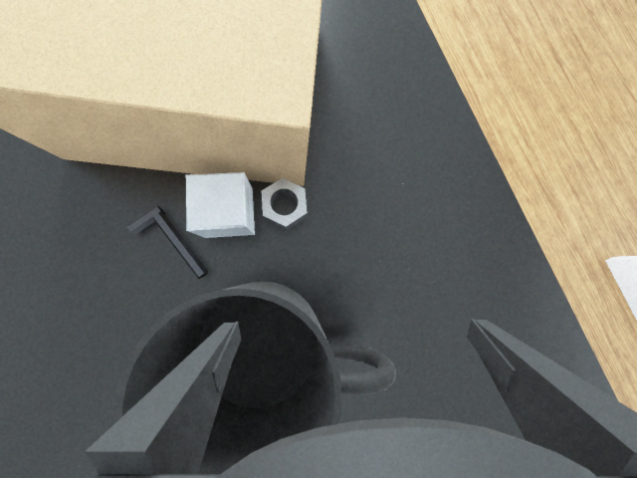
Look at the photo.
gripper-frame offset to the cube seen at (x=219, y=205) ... left by 7.8 centimeters; up by 2.8 centimeters; forward by 7.9 centimeters
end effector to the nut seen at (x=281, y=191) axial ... 11.5 centimeters
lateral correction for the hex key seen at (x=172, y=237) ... left by 12.1 centimeters
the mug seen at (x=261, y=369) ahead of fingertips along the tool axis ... 5.5 centimeters
